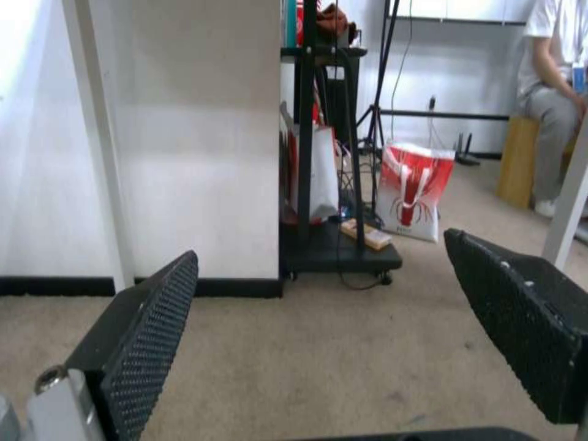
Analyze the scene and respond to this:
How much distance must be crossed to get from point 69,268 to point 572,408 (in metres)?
1.090

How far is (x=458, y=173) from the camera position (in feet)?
7.857

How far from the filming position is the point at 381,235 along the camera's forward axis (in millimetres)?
1085

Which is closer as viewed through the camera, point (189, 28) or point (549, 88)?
point (189, 28)

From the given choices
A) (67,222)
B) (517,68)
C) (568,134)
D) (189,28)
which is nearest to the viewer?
(189,28)

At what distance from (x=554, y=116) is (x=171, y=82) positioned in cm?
185.0

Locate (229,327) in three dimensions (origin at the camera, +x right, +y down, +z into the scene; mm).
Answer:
(-183, 208, 811)

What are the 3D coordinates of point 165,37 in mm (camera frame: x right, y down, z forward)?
(-321, -346, 716)

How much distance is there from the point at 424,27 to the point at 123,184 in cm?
276.6

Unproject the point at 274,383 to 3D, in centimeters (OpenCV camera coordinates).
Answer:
(-4.9, 26.5, 67.2)

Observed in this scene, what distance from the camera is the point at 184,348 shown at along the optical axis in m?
0.744

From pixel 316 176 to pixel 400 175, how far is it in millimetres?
443

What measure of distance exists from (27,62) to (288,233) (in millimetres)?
812

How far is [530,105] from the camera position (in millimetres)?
1696

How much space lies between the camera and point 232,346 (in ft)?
2.472

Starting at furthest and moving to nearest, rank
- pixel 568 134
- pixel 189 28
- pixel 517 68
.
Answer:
pixel 517 68
pixel 568 134
pixel 189 28

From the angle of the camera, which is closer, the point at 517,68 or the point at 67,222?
the point at 67,222

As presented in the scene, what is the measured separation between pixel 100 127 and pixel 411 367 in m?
0.849

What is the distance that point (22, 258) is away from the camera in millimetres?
852

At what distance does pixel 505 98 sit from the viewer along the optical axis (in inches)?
112.05

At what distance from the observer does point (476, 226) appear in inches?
59.21

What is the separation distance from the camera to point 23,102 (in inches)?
29.09
